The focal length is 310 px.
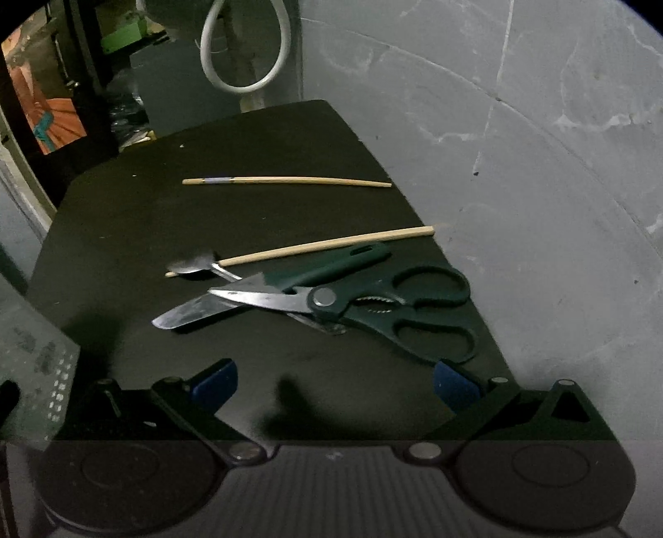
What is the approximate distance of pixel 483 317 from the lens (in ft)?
0.738

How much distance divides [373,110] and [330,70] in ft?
0.563

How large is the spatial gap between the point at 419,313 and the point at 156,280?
0.231m

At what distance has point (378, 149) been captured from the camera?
33.2 centimetres

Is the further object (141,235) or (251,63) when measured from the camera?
(251,63)

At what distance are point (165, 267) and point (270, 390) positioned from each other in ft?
0.525

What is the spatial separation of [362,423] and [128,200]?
38.1 cm

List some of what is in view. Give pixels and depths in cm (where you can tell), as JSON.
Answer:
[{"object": "knife", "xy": [265, 290], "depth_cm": 22.7}, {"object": "loose chopstick", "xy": [323, 245], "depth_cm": 26.3}, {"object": "spoon", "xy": [195, 265], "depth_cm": 24.8}, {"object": "bluish band", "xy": [219, 181]}]

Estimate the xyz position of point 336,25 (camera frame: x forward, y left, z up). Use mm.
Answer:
(303, 0, 358)

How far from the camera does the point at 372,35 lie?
0.236m

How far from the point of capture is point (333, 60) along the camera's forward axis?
36.5cm

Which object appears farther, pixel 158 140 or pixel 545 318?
pixel 158 140

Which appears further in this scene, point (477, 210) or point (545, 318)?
point (477, 210)

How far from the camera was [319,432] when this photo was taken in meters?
0.182

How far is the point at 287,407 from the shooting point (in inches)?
7.54

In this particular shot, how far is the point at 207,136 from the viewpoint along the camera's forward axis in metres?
0.399

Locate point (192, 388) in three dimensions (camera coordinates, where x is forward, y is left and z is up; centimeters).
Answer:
(9.3, 4.9, -3.4)

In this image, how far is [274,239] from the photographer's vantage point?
0.898ft
